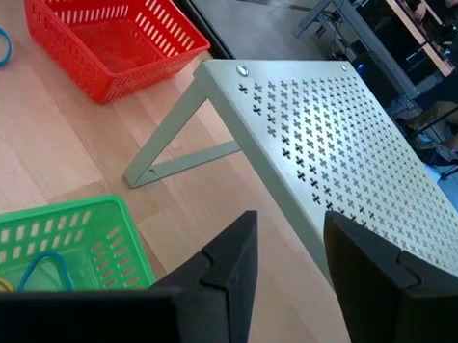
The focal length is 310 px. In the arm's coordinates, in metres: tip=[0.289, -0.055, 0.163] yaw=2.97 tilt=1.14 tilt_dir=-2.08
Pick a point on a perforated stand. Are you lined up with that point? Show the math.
Perforated stand: at (344, 125)
Going straight down, the gripper lands at: (129, 324)
Error right in the picture ≈ 0.098 m
Error up in the picture ≈ 0.145 m
Picture right, in the arm's axes = (cos(yaw), sin(yaw)) = (cos(2.97), sin(2.97)) = (-0.985, 0.171)
Picture up, in the arm's axes = (-sin(yaw), cos(yaw)) = (-0.171, -0.985)
Move = error right * picture right + error up * picture up = 0.098 * (-0.985, 0.171) + 0.145 * (-0.171, -0.985) = (-0.121, -0.126) m
New position = tip + move = (0.289, -0.055) + (-0.121, -0.126) = (0.168, -0.181) m
Distance to move = sqrt((-0.121)^2 + (-0.126)^2) = 0.175 m
Lined up (within 0.02 m)? 0.175 >= 0.02, so no
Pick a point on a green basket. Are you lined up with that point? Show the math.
Green basket: at (45, 241)
Going straight down, the gripper lands at: (129, 324)
Error right in the picture ≈ -0.071 m
Error up in the picture ≈ 0.036 m
Picture right, in the arm's axes = (cos(yaw), sin(yaw)) = (cos(2.97), sin(2.97)) = (-0.985, 0.171)
Picture up, in the arm's axes = (-sin(yaw), cos(yaw)) = (-0.171, -0.985)
Move = error right * picture right + error up * picture up = -0.071 * (-0.985, 0.171) + 0.036 * (-0.171, -0.985) = (0.064, -0.048) m
New position = tip + move = (0.289, -0.055) + (0.064, -0.048) = (0.353, -0.103) m
Distance to move = sqrt(0.064^2 + (-0.048)^2) = 0.080 m
Lined up (within 0.02 m)? 0.080 >= 0.02, so no
